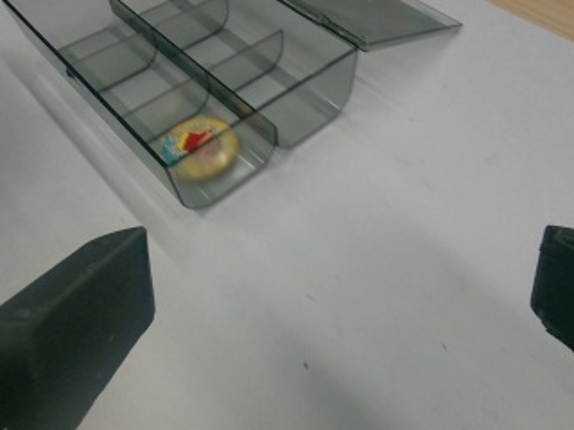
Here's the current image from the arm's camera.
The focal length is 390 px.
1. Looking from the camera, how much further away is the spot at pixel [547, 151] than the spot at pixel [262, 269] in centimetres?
3.3cm
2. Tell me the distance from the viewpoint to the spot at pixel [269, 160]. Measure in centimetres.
21.7cm
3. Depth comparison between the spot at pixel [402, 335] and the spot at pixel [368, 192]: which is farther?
the spot at pixel [368, 192]
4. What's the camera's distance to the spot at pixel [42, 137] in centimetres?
23.1cm
